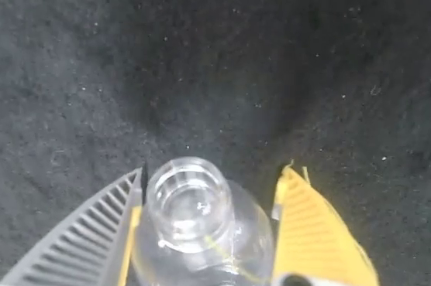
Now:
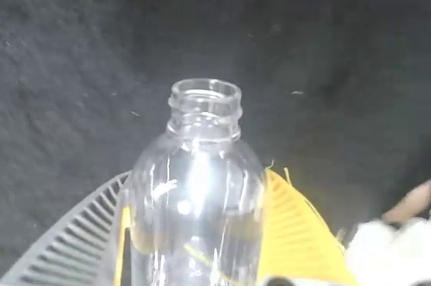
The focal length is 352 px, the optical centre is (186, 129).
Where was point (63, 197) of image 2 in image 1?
hidden
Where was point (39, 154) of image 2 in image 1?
hidden
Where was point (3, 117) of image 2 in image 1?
[64, 161]
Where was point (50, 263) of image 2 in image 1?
on the gripper
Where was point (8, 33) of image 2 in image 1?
[85, 76]
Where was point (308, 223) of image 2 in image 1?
on the gripper
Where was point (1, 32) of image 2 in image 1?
[78, 74]
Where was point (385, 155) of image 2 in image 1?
out of view
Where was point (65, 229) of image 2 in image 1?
on the gripper
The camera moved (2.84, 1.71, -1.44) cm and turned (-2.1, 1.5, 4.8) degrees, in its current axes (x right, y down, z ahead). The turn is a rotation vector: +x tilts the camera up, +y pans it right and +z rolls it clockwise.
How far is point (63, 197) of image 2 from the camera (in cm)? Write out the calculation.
Match in image 1: hidden, so can't triangulate
Depth ≈ 17.9 cm
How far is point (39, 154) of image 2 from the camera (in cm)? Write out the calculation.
Match in image 1: hidden, so can't triangulate
Depth ≈ 16.5 cm
